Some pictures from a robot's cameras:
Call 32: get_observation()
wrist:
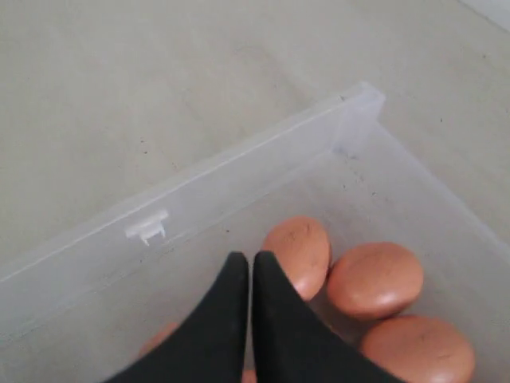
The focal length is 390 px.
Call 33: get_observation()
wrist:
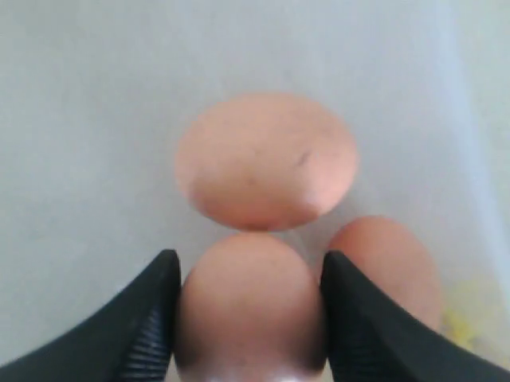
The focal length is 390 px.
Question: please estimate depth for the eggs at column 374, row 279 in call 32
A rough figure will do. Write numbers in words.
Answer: twenty-three centimetres

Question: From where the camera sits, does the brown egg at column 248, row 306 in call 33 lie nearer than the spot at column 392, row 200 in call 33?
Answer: yes

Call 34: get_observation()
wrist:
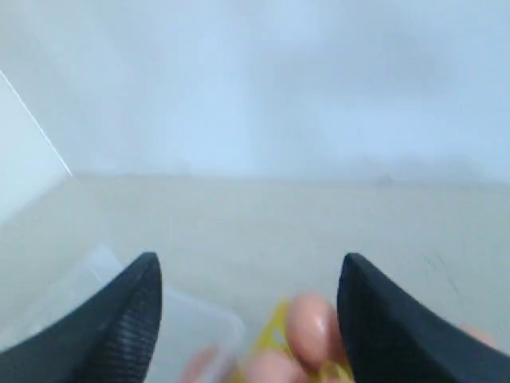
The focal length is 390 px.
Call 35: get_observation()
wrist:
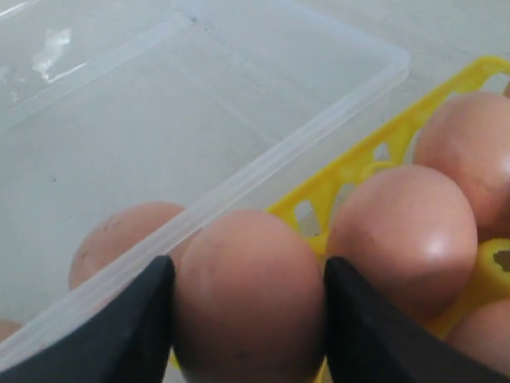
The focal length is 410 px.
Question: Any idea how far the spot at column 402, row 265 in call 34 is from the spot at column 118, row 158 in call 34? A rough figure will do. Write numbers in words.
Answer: sixty-one centimetres

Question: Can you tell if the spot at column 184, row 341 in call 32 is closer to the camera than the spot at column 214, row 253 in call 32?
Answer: yes

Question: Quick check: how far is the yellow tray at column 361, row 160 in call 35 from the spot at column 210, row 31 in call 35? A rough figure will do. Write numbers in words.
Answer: twenty centimetres

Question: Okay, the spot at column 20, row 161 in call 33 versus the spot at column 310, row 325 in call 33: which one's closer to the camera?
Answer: the spot at column 310, row 325 in call 33

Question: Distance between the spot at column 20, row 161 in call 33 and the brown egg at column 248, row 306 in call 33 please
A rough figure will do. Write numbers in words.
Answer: ten centimetres

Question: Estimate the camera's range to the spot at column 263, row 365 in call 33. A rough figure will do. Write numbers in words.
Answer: eight centimetres

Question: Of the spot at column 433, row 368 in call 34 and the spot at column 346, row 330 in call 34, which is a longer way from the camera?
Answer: the spot at column 346, row 330 in call 34

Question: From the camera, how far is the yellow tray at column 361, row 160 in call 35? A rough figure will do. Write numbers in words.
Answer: eighteen centimetres

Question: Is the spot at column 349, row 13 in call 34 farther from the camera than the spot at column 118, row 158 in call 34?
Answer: no

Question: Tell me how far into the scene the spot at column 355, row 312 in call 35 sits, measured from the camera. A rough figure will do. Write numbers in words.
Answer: nine centimetres

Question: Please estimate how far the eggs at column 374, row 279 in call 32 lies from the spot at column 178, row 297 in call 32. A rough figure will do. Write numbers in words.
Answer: thirteen centimetres

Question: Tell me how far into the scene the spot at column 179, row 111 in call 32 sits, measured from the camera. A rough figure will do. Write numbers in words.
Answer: thirty-six centimetres

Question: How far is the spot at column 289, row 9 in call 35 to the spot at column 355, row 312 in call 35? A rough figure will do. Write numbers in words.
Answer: seventeen centimetres

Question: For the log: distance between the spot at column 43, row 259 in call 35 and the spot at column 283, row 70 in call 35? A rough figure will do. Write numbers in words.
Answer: eighteen centimetres

